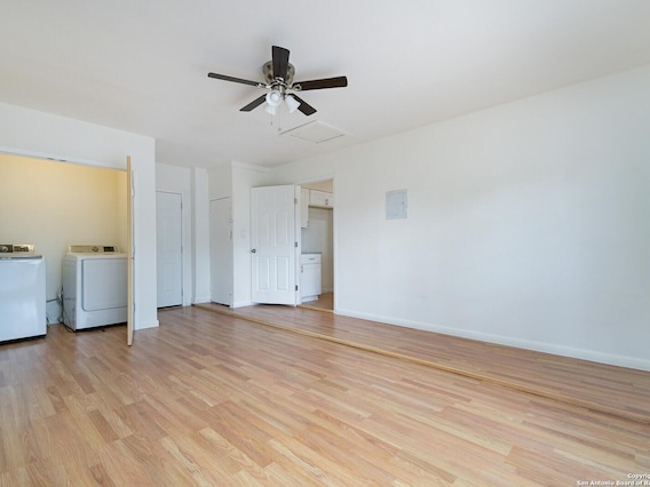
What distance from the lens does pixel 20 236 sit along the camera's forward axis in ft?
13.2

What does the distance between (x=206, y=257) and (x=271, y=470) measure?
16.0ft

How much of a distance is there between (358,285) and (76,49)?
3880 mm

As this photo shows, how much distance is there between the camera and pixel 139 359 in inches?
113

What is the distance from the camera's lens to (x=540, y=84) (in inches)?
115

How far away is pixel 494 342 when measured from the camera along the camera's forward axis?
11.1 feet

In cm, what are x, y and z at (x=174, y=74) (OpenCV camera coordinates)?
(-128, -143, 256)

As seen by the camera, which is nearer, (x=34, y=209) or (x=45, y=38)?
(x=45, y=38)

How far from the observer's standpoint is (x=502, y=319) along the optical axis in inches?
132

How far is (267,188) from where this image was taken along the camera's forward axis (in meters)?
5.47

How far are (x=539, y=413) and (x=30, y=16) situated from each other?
161 inches

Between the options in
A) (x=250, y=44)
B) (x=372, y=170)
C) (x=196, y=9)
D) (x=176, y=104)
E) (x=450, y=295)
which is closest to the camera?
(x=196, y=9)

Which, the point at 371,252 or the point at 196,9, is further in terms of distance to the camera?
the point at 371,252

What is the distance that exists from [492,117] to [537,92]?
1.38ft

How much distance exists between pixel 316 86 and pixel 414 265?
2510 mm

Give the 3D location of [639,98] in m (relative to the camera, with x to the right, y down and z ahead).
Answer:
(2.61, -1.21, 2.72)

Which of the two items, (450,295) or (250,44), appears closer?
(250,44)

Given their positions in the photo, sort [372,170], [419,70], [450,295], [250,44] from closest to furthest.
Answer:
[250,44] < [419,70] < [450,295] < [372,170]

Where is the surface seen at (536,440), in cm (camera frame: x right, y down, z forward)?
(115, 108, 175)

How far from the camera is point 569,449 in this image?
1.69m

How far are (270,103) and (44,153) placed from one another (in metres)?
2.70

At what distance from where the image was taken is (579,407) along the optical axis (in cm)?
213

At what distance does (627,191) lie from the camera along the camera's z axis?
2.77 meters
